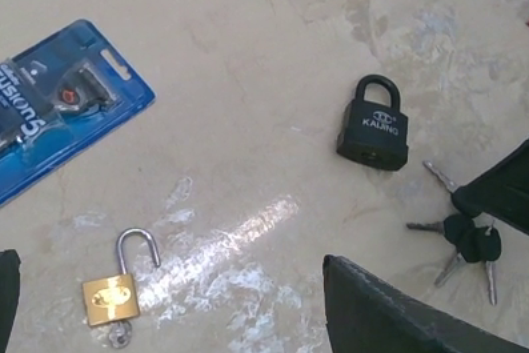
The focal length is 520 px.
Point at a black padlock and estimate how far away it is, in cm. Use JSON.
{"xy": [373, 133], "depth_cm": 42.9}
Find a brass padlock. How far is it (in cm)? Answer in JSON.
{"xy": [111, 296], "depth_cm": 36.8}
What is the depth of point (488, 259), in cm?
42.1
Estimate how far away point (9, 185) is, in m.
0.393
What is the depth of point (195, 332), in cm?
37.8
